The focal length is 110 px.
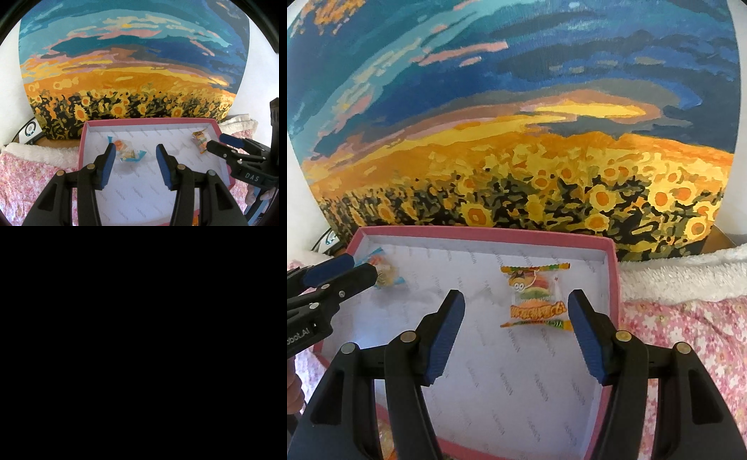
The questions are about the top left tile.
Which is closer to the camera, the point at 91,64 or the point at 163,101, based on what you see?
the point at 91,64

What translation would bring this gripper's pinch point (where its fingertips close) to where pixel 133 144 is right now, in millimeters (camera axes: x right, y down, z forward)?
(-2, 9, 47)

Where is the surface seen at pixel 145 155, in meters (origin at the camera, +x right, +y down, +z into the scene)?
(0.016, 0.062, 0.168)

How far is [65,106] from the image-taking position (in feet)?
0.462

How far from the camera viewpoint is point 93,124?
0.162m

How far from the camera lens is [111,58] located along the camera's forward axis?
0.115 m

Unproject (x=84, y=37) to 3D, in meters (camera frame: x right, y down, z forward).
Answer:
(-0.060, -0.096, 0.089)

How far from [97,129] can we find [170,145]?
0.440 feet

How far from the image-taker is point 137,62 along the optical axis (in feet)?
0.408

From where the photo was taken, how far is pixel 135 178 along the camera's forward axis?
5.66 inches

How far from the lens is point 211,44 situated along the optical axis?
0.112 meters

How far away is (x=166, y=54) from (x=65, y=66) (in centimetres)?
13.5

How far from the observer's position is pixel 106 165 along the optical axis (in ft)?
0.265

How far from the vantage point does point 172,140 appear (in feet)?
0.635

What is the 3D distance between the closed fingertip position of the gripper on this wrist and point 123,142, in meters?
0.039

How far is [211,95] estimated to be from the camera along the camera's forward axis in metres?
0.184

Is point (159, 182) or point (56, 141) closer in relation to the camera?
point (159, 182)

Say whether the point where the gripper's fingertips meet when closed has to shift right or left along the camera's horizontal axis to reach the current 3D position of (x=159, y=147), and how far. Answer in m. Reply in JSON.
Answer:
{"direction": "right", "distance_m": 0.026}

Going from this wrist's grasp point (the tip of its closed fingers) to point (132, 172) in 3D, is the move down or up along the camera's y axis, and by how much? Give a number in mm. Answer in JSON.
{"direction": "down", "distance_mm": 48}

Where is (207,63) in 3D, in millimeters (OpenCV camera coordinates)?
(127, -96, 136)

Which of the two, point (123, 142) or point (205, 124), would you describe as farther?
point (205, 124)

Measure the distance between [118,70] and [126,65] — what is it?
12 millimetres

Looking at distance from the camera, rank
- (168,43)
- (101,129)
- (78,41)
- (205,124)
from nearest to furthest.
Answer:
(78,41)
(168,43)
(101,129)
(205,124)

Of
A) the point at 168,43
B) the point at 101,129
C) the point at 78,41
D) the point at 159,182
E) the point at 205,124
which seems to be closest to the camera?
the point at 78,41

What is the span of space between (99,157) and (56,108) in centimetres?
11.7

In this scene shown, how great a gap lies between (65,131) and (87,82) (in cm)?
10.7

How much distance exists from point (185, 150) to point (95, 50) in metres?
0.221
